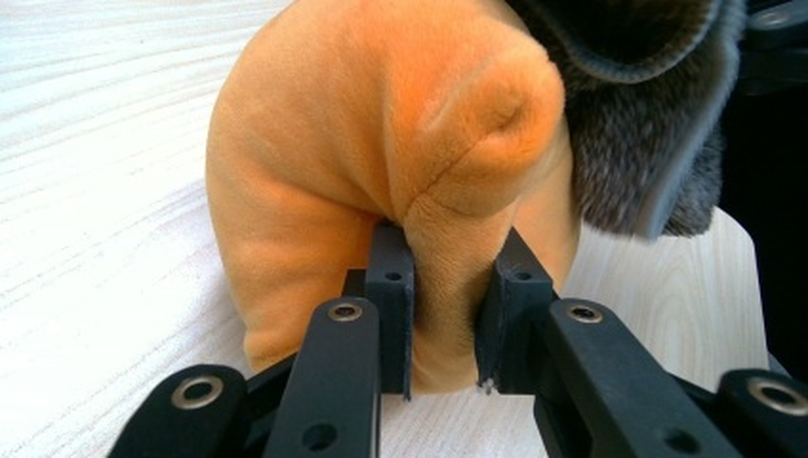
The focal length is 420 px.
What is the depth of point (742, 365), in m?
0.235
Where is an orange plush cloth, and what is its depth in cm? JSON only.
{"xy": [387, 113], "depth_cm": 7.3}
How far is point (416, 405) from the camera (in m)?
0.150
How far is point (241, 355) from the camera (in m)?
0.138
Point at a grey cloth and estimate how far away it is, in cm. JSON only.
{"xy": [643, 52], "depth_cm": 10.0}
